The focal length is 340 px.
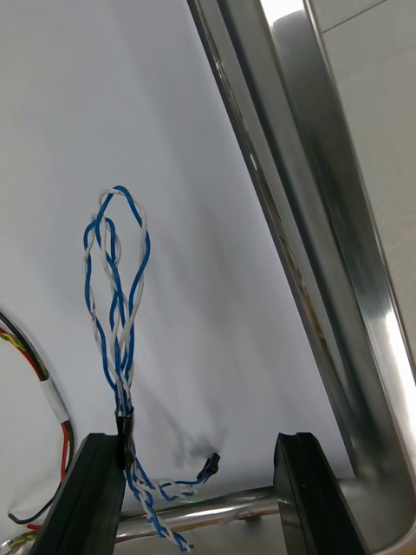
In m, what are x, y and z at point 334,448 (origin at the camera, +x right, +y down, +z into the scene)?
(0.061, 0.078, 0.154)

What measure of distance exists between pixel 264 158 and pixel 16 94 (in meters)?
0.09

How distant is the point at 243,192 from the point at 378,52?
0.187ft

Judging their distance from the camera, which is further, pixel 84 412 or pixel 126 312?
pixel 84 412

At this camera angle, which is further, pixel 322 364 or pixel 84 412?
pixel 84 412

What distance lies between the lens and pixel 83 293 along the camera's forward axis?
0.14 metres

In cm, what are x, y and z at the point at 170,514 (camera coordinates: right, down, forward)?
(-1.6, 12.3, 17.5)

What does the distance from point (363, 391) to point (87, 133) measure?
13.6cm

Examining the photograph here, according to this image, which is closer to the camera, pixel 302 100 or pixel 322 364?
pixel 302 100

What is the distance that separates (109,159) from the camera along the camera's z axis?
119mm

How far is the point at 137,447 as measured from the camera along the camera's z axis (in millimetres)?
166

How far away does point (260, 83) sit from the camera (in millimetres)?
94

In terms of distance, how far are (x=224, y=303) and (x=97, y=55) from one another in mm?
95

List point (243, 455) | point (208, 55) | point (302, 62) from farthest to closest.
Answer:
point (243, 455), point (208, 55), point (302, 62)

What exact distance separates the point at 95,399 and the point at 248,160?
12.3 cm

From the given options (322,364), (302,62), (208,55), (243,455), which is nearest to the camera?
(302,62)

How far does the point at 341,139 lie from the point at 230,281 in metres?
0.06

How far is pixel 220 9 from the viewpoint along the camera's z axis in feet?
0.31

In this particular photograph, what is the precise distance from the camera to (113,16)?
0.10 meters

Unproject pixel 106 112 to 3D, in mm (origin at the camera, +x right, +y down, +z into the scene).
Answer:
(-32, -55, 114)

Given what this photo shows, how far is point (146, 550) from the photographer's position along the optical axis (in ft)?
0.56

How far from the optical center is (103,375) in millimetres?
153

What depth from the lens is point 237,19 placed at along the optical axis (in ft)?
0.30
